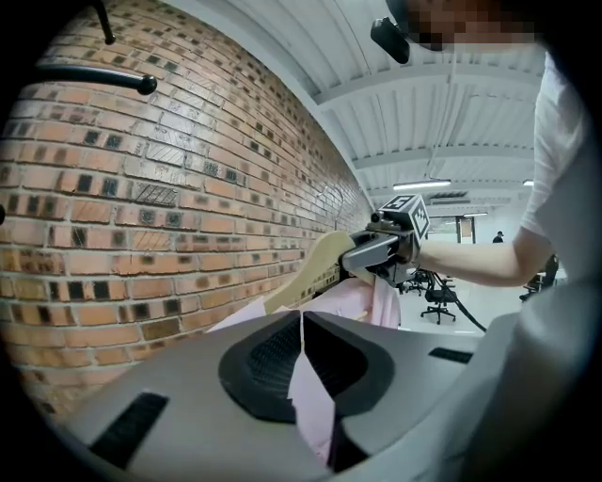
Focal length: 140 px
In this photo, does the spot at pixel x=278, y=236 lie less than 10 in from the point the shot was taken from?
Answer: No.
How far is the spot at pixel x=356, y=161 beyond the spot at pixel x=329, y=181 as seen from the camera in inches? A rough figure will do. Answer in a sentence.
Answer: The distance from the camera to the spot at pixel x=356, y=161 exceeds that to the spot at pixel x=329, y=181 by 45 in.
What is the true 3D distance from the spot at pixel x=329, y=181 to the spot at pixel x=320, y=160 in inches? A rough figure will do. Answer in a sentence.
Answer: The spot at pixel x=329, y=181 and the spot at pixel x=320, y=160 are 9 in apart.
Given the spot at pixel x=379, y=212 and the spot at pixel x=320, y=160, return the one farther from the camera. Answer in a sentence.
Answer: Given the spot at pixel x=379, y=212 and the spot at pixel x=320, y=160, the farther one from the lens is the spot at pixel x=320, y=160.
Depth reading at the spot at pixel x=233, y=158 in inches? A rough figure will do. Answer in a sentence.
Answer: The photo places the spot at pixel x=233, y=158 at a depth of 19 in.
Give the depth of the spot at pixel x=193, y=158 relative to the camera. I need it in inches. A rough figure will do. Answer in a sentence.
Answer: The camera is separated from the spot at pixel x=193, y=158 by 14 in.
